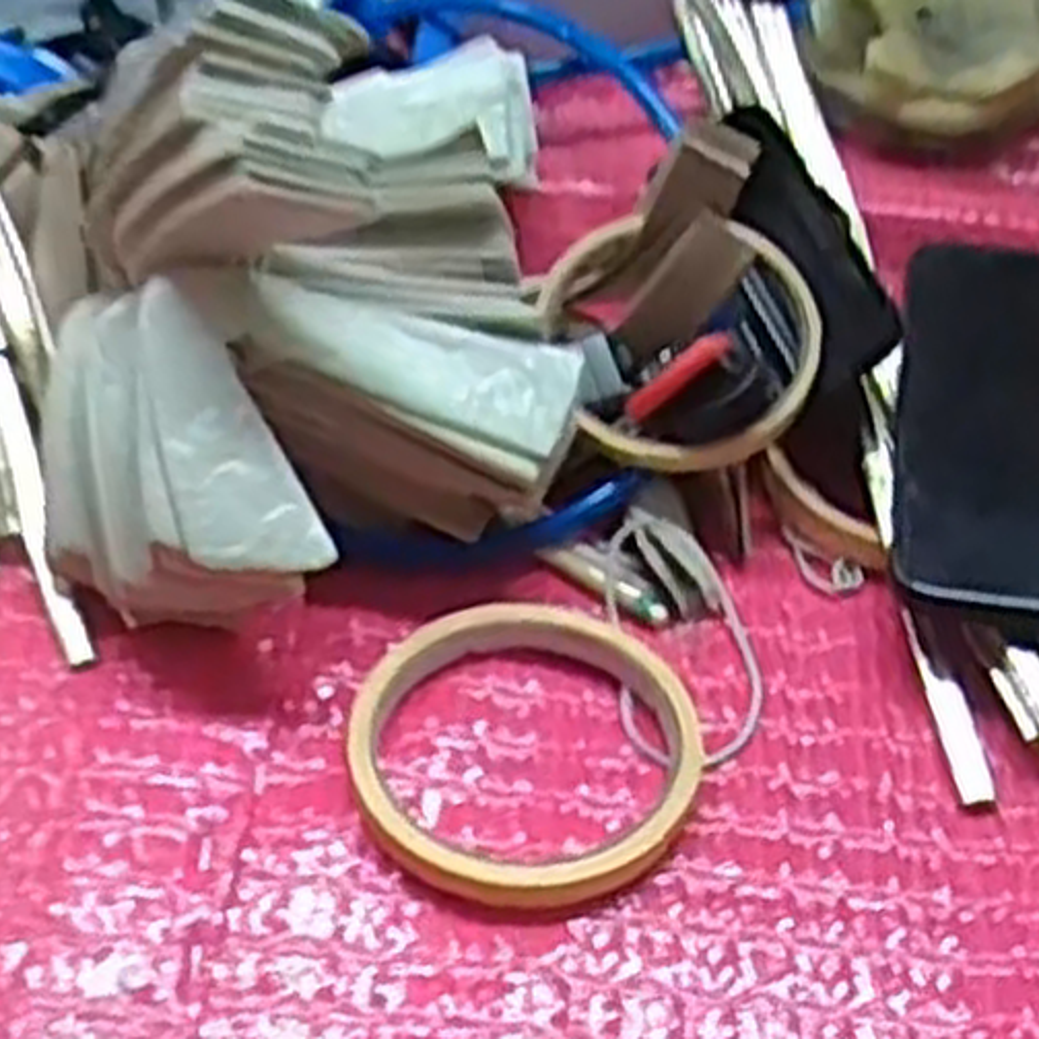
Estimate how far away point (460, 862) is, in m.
0.41
